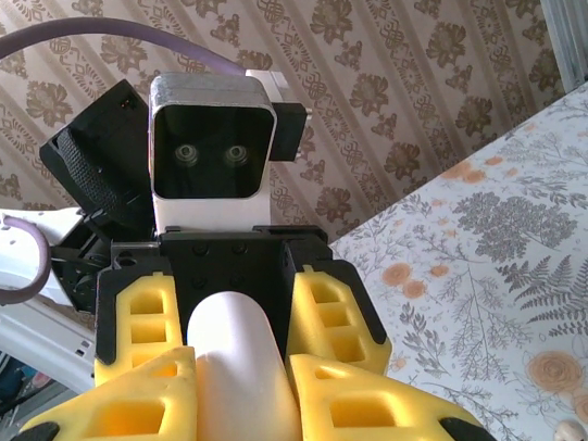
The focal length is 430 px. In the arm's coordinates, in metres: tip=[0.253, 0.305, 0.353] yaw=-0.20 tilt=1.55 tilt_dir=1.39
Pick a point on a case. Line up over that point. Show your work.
Case: pixel (235, 375)
Spot straight below the gripper: (248, 372)
Gap right in the picture ≈ 0.002 m
Gap up in the picture ≈ -0.009 m
Picture right, in the arm's axes = (cos(yaw), sin(yaw)) = (cos(-0.20), sin(-0.20)) = (0.980, -0.199)
Picture up, in the arm's axes = (-sin(yaw), cos(yaw)) = (0.199, 0.980)
Move = gap right × picture right + gap up × picture up = 0.002 × (0.980, -0.199) + (-0.009) × (0.199, 0.980) = (0.000, -0.009) m
Goal = tip + move = (0.253, 0.305) + (0.000, -0.009) = (0.253, 0.296) m
Distance to move = √(0.000² + (-0.009)²) = 0.009 m
Lined up before moving (within 0.02 m)? 0.009 < 0.02, so yes
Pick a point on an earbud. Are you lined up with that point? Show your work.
Earbud: pixel (570, 431)
Spot straight below the gripper: (248, 372)
Gap right in the picture ≈ 0.097 m
Gap up in the picture ≈ 0.150 m (measured in the arm's xy plane; from this camera angle, the point appears below the landing spot)
Picture right, in the arm's axes = (cos(yaw), sin(yaw)) = (cos(-0.20), sin(-0.20)) = (0.980, -0.199)
Picture up, in the arm's axes = (-sin(yaw), cos(yaw)) = (0.199, 0.980)
Move = gap right × picture right + gap up × picture up = 0.097 × (0.980, -0.199) + 0.150 × (0.199, 0.980) = (0.125, 0.128) m
Goal = tip + move = (0.253, 0.305) + (0.125, 0.128) = (0.378, 0.433) m
Distance to move = √(0.125² + 0.128²) = 0.179 m
Lined up (within 0.02 m)? 0.179 ≥ 0.02, so no
